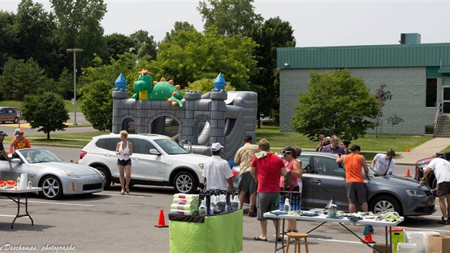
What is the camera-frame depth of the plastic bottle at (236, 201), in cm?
998.8
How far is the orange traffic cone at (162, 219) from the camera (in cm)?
1272.7
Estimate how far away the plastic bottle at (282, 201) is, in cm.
1050.8
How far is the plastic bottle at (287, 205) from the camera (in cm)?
1022.7
